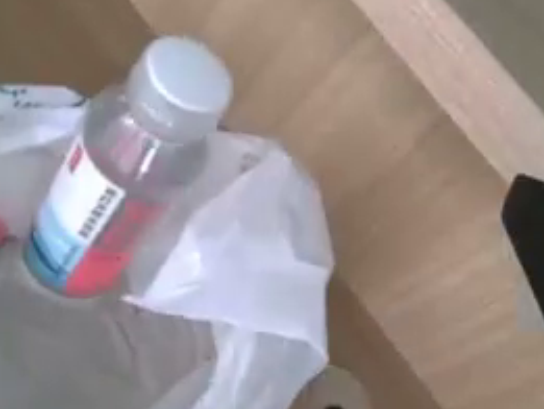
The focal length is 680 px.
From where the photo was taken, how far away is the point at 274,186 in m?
0.350

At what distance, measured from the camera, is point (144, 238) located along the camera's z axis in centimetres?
33.6

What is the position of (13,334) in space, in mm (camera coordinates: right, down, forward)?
(-139, 70, 348)

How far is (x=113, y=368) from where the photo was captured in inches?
14.29

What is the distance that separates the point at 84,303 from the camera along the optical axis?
0.368 meters

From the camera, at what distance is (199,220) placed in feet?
1.090

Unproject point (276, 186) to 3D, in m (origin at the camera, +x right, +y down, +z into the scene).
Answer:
(0.001, -0.008, 0.352)

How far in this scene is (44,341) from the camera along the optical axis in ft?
1.160

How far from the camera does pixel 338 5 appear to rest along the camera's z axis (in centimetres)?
44.7

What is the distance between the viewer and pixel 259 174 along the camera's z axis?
346 mm

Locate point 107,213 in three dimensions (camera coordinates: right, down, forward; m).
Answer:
(-0.077, 0.005, 0.310)

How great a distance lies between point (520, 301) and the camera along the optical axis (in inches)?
17.09
